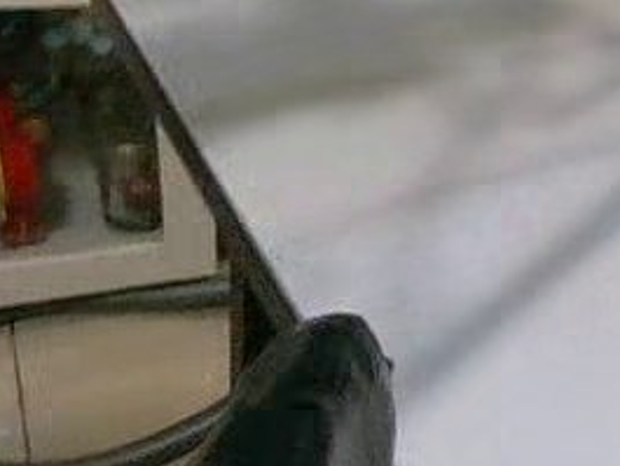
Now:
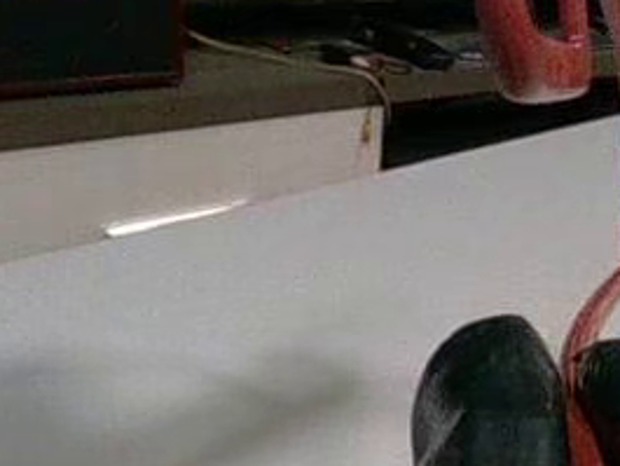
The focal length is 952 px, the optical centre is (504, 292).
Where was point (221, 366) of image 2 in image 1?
[548, 77]
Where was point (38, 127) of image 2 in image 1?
out of view
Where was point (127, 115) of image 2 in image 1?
out of view
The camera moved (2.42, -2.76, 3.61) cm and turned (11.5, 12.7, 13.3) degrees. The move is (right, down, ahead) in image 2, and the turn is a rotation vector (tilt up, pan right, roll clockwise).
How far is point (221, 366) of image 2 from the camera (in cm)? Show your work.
In image 1: (548, 77)
Lens distortion: small
Corrected for the turn = (548, 77) rotated by (-11.5, -12.7, -13.3) degrees = (309, 289)
Parallax in x = 309 - 221 = 88 px
Pixels from centre = 309 - 504 = -195 px
Depth = (focal length * move right - pixels from centre * move ahead) / parallax = (952 * 2.42 - (-195) * 3.61) / 88 = (2303.84 - (-703.95)) / 88 = 3007.79 / 88 = 34.2 cm
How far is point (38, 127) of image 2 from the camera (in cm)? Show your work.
In image 1: out of view, so can't triangulate
Depth: about 90.8 cm
